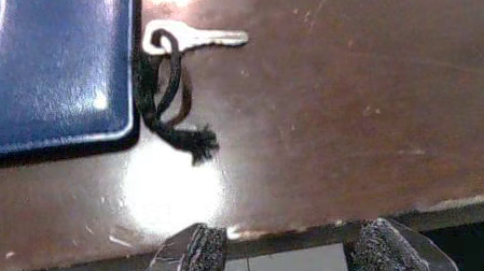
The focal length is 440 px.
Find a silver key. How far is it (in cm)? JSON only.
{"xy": [190, 39], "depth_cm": 20.0}
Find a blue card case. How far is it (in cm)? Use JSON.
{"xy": [53, 83], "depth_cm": 18.2}
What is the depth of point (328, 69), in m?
0.189
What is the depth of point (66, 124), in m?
0.174
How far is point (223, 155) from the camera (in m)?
0.172
